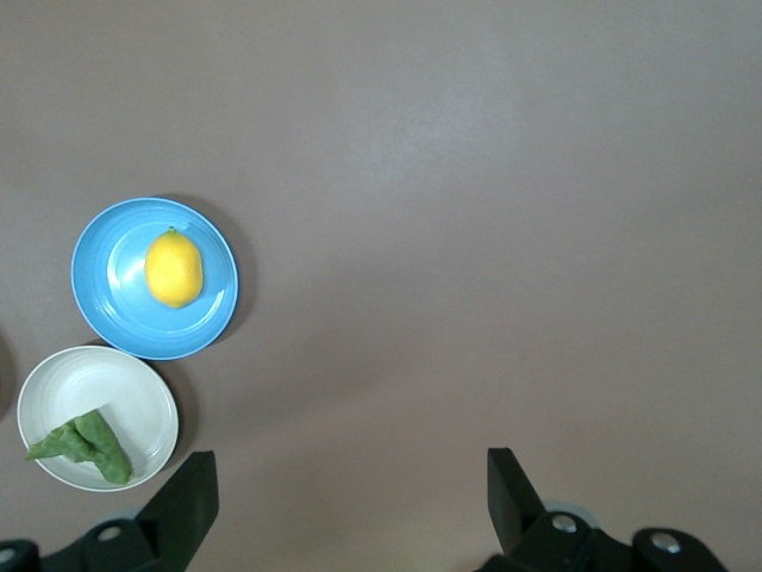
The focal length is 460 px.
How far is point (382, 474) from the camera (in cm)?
62.8
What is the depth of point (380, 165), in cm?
55.8
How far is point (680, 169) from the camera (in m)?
0.57
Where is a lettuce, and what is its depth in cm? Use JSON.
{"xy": [85, 437], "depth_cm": 57.9}
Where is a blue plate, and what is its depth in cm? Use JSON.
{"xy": [120, 314], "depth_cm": 57.1}
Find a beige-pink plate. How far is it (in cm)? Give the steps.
Position in the image: (102, 387)
Opposite edges: (23, 388), (173, 451)
Size in pixels = √((173 - 23)² + (451 - 388)²) = 163 px
True size ≈ 20.3 cm
Depth = focal length × true size / size in pixels = 460 × 20.3 / 163 = 57.3 cm
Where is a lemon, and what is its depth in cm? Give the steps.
Position in the image: (174, 268)
Opposite edges: (150, 246), (198, 294)
Size in pixels = √((198 - 150)² + (294 - 246)²) = 68 px
True size ≈ 7.4 cm
Depth = focal length × true size / size in pixels = 460 × 7.4 / 68 = 50.1 cm
